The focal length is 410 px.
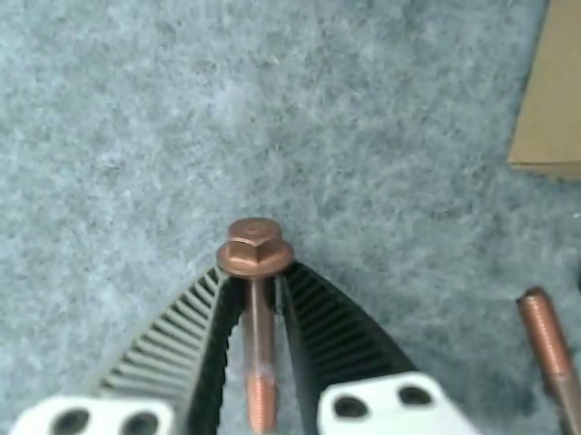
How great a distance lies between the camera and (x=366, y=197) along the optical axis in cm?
13.5

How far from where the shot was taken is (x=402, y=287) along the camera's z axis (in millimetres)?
136

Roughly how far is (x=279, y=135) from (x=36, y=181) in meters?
0.082

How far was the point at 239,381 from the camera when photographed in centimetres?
13.8

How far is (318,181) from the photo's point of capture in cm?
13.6

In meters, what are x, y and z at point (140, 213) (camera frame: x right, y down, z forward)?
(-0.049, -0.001, 0.135)

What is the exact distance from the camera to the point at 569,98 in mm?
117

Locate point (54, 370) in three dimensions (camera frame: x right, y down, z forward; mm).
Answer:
(-80, 53, 140)

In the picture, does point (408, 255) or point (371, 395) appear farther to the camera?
point (408, 255)

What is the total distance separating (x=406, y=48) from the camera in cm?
13.2

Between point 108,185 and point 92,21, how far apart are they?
0.054 m

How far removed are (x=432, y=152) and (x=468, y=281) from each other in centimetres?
4.4

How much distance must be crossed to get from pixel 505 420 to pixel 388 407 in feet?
0.311

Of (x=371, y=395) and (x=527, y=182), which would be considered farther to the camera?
(x=527, y=182)

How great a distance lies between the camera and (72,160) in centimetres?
13.8

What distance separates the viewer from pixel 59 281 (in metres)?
0.138

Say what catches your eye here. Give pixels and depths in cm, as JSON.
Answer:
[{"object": "bolt", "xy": [255, 249], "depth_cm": 11.1}]
